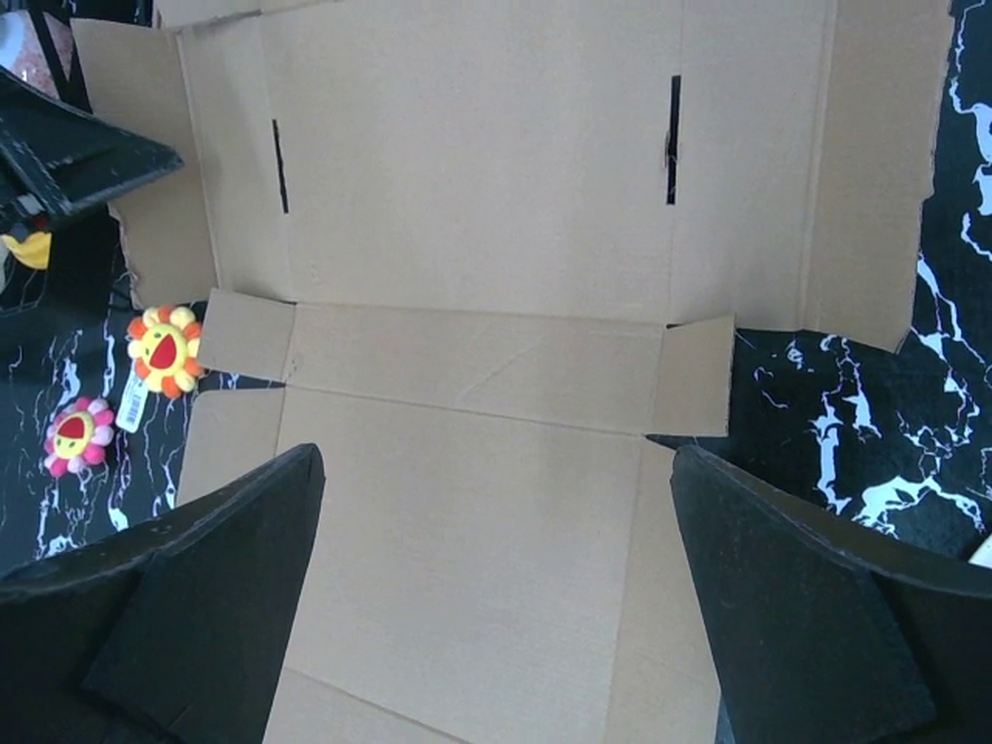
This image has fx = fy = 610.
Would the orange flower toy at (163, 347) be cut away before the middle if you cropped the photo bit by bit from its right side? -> no
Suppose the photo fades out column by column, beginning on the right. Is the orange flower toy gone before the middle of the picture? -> no
